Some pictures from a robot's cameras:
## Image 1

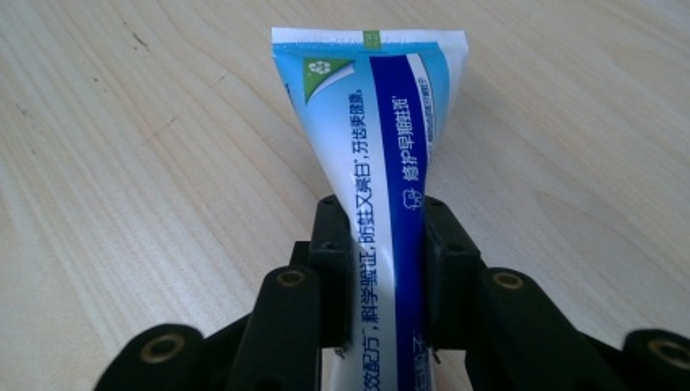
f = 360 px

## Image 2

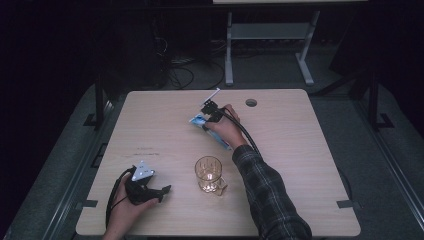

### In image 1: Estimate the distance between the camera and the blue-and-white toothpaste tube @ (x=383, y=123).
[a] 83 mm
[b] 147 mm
a

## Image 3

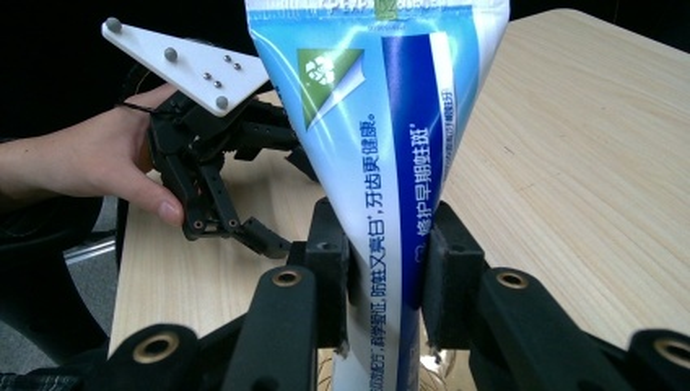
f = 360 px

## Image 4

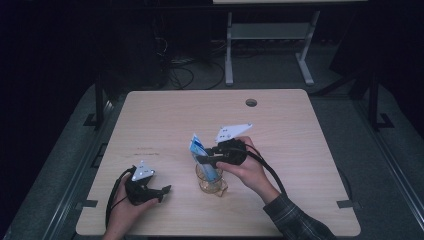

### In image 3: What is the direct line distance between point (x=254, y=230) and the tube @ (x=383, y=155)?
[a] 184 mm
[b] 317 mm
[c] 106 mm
a

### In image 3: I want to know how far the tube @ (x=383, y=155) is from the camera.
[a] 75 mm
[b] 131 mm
a

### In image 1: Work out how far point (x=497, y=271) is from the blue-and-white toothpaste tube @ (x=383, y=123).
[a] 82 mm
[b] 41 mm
b

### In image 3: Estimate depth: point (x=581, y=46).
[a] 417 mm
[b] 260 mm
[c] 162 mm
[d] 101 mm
a

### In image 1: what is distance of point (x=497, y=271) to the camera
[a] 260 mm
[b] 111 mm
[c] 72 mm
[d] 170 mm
c

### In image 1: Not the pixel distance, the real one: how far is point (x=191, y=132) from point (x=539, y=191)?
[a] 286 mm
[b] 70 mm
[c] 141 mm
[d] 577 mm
c

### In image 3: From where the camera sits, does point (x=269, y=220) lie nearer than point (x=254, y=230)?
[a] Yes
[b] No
b

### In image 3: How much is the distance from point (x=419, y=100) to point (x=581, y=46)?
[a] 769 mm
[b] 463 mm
b

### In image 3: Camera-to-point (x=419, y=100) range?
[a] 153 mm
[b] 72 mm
b

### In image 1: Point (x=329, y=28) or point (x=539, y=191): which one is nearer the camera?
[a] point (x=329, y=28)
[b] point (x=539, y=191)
b

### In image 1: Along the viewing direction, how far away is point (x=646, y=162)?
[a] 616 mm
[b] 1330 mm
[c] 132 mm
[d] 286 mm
c

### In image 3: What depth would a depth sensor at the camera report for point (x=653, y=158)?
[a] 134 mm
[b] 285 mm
b

